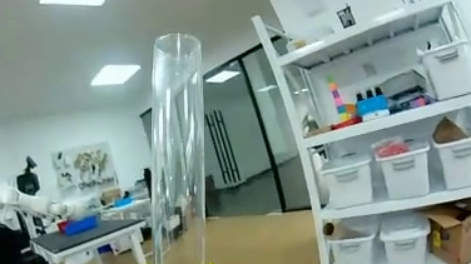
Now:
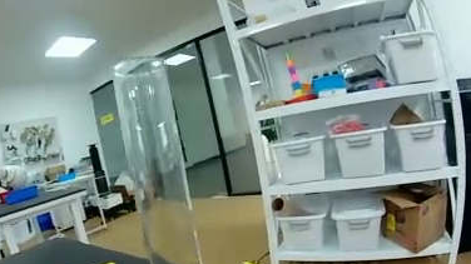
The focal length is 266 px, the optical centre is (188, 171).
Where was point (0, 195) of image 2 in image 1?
[59, 225]
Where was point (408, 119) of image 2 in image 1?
[450, 132]
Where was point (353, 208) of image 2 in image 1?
[401, 228]
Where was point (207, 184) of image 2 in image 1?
[261, 200]
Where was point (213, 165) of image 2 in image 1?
[266, 180]
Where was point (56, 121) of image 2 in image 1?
[109, 146]
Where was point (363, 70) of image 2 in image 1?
[404, 87]
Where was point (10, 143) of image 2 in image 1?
[64, 170]
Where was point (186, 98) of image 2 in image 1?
[234, 114]
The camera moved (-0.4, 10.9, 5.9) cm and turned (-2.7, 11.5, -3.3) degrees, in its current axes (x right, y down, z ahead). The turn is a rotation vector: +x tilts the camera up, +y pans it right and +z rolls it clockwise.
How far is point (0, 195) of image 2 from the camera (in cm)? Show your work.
Match in image 1: (59, 225)
Lens distortion: too large to triangulate
Depth ≈ 175.3 cm
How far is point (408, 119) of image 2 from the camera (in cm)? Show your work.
Match in image 1: (450, 132)
Lens distortion: too large to triangulate
Depth ≈ 101.4 cm
